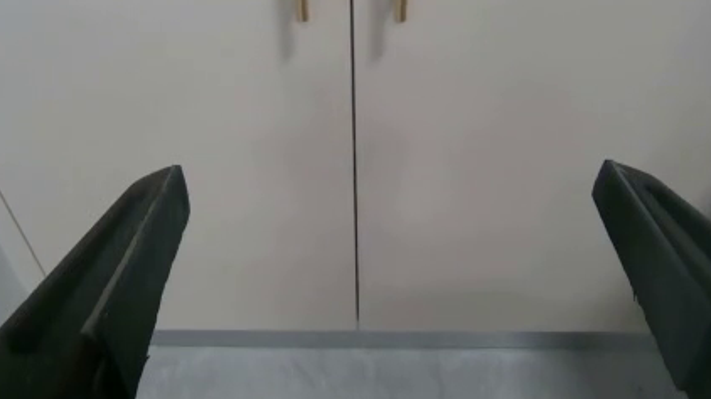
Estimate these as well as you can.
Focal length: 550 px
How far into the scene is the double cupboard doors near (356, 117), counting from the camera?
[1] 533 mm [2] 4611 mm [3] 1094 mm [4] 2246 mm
1
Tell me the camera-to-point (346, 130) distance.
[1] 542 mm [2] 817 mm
1
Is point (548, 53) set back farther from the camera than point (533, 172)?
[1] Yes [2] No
2
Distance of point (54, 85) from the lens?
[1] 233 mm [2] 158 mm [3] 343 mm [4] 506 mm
4
